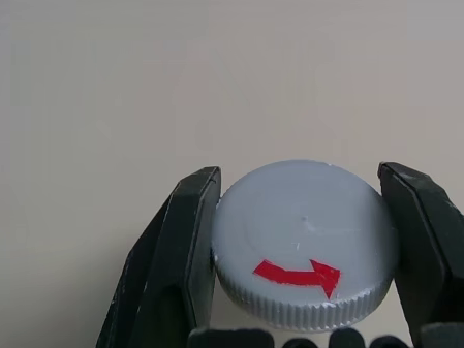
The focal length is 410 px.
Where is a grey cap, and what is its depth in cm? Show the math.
Position in the image: (303, 245)
Endpoints: (212, 245), (397, 245)
Size in pixels = 397 − 212 = 185 px
Real size ≈ 4.8 cm
Distance from the camera = focal length × real size ÷ size in pixels = 410 × 4.8 ÷ 185 = 10.6 cm
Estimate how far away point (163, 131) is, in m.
0.25
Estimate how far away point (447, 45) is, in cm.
31.2
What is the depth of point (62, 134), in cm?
25.5
